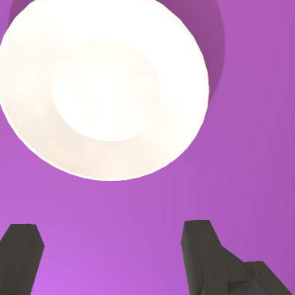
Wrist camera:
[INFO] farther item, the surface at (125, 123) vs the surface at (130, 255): surface at (130, 255)
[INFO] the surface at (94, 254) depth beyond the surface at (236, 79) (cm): 16.8
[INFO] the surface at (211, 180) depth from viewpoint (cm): 31.4
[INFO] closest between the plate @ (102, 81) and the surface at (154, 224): plate @ (102, 81)
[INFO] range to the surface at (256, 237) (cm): 39.5
